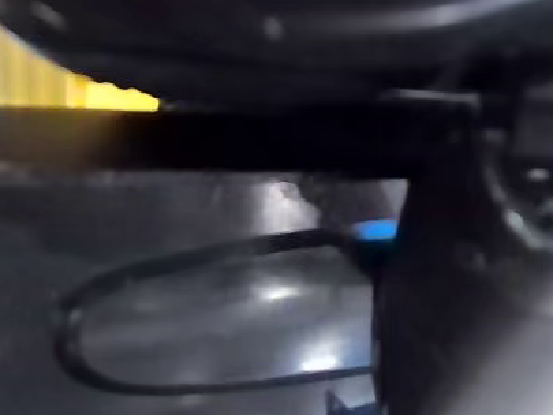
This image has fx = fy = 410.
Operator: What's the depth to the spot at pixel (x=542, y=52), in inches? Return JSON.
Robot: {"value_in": 1.9}
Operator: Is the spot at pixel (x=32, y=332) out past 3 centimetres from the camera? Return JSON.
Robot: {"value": true}
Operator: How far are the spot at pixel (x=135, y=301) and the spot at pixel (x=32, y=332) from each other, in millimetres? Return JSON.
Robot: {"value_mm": 17}
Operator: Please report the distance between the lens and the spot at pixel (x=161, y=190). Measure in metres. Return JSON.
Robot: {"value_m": 0.066}
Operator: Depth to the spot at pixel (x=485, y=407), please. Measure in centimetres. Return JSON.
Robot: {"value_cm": 5.8}
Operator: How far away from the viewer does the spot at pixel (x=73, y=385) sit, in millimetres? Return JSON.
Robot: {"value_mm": 81}
